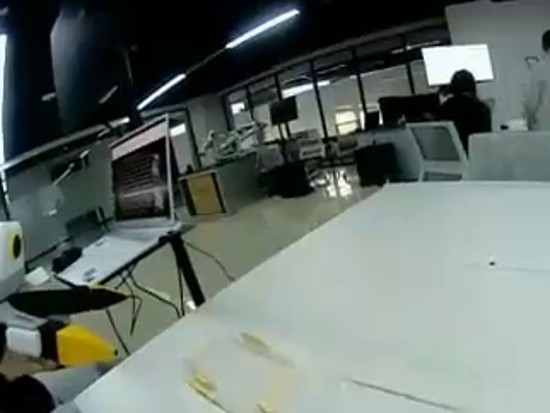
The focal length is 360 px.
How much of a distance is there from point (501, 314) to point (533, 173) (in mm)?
822

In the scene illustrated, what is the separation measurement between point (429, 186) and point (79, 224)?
540.9 centimetres

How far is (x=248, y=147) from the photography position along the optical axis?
17.605 feet

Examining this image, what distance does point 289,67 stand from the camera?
5.288 m

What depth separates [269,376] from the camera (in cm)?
42.9

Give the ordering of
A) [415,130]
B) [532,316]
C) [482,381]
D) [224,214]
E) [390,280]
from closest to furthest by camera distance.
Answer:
[482,381], [532,316], [390,280], [415,130], [224,214]

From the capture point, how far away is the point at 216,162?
17.738 feet

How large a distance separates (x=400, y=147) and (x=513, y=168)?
3.406m

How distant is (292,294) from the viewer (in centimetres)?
63.9

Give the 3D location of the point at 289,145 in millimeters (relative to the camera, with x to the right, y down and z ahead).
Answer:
(193, -889, 5247)

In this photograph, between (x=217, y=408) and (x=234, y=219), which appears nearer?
(x=217, y=408)

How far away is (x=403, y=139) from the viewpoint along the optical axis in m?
4.202

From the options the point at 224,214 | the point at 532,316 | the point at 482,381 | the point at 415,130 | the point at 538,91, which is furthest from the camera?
the point at 224,214

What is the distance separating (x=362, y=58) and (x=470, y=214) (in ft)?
15.944

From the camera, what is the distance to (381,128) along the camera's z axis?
449.9 cm

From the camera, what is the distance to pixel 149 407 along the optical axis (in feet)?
1.400

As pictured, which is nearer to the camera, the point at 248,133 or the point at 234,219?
the point at 234,219

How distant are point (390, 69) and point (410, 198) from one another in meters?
4.537

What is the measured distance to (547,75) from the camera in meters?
1.673

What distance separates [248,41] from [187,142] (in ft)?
5.921

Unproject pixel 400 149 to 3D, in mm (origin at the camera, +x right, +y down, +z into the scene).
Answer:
(1534, -746, 4276)

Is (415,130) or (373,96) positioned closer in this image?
(415,130)

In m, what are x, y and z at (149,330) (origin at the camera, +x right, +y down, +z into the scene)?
(-0.869, 0.781, 2.209)
